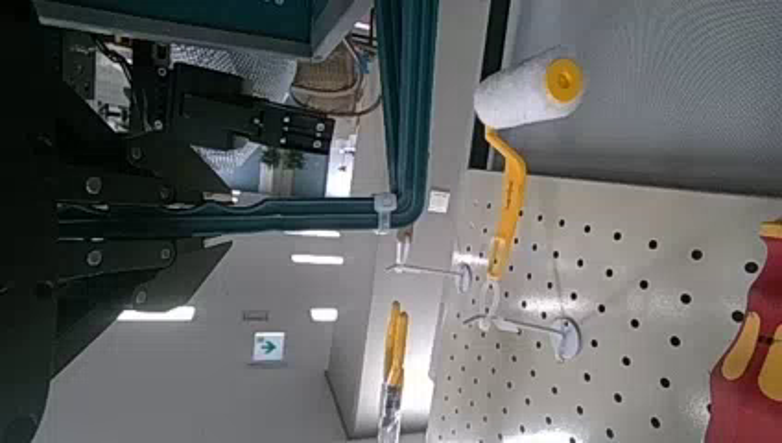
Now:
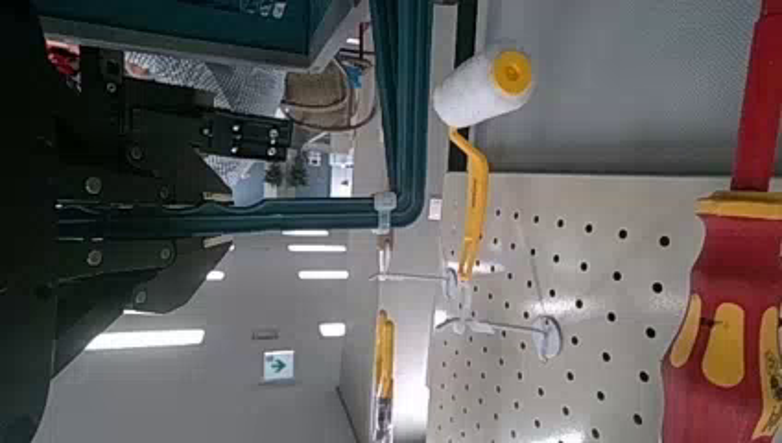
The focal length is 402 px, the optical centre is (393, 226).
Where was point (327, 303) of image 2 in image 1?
[320, 288]
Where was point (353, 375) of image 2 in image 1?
[342, 361]
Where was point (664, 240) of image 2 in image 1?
[697, 254]
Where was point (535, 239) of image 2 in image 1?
[559, 242]
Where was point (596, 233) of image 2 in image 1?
[625, 241]
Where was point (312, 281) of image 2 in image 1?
[306, 265]
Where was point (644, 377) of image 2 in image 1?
[665, 383]
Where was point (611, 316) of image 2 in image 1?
[634, 323]
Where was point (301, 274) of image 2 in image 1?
[294, 257]
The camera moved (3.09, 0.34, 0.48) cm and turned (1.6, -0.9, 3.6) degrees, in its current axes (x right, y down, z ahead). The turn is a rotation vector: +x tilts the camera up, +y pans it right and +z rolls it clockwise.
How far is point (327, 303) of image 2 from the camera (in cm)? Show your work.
Match in image 1: (320, 288)
Lens distortion: small
Corrected for the turn = (320, 288) rotated by (-1.6, 0.9, -3.6) degrees = (331, 304)
Disparity in x = 331 − 327 = 4 px, too small to triangulate
Estimated depth ≈ 346.0 cm
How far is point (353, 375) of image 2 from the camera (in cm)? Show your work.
Match in image 1: (342, 361)
Lens distortion: small
Corrected for the turn = (342, 361) rotated by (-1.6, 0.9, -3.6) degrees = (357, 376)
Disparity in x = 357 − 353 = 4 px, too small to triangulate
Estimated depth ≈ 287.6 cm
